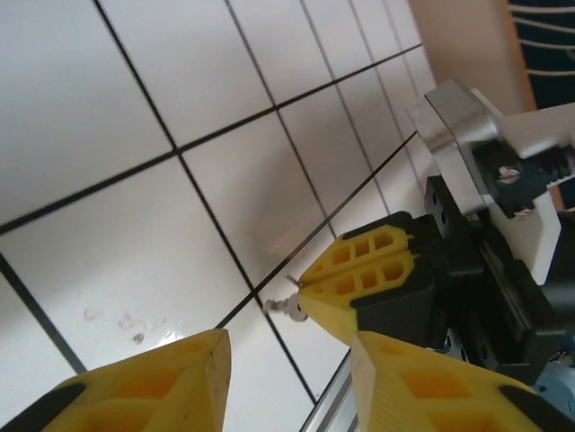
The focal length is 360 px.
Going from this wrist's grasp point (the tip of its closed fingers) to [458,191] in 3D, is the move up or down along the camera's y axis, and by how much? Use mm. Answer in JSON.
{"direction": "up", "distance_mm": 44}

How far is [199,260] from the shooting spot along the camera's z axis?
0.206m

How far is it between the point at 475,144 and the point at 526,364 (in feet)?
0.297

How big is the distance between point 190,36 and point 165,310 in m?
0.170

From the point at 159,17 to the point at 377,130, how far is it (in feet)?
0.835

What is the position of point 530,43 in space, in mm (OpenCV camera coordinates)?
(364, -259, 523)

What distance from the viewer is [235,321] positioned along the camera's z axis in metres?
0.218

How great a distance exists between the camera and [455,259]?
156 millimetres

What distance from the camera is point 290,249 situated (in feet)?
0.860

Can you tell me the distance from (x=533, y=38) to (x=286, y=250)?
0.533m

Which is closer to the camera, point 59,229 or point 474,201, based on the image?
point 474,201

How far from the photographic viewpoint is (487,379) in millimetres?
65

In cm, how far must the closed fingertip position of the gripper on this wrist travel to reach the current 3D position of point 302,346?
17.1

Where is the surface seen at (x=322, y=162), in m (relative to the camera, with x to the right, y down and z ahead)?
(0.031, -0.048, 0.307)

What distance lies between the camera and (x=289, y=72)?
0.966ft

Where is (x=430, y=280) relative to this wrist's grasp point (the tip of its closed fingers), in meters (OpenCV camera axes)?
(0.062, -0.007, 0.060)

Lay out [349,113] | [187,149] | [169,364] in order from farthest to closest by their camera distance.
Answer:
1. [349,113]
2. [187,149]
3. [169,364]

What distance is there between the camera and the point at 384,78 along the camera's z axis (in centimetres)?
42.5

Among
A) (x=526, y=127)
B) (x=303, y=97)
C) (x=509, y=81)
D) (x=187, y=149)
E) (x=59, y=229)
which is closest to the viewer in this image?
(x=526, y=127)

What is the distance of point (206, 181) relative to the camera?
21.8 cm

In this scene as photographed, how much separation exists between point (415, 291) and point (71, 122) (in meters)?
0.177

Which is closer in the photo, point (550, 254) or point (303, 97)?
point (550, 254)

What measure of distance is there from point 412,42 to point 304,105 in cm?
31.7

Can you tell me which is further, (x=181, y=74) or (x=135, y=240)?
(x=181, y=74)

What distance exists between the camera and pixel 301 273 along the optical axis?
0.875 ft

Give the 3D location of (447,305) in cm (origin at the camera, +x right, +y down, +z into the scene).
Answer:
(7.8, 4.2, 16.9)

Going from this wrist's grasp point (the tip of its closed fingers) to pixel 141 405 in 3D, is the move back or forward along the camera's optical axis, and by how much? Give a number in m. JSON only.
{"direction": "back", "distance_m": 0.036}
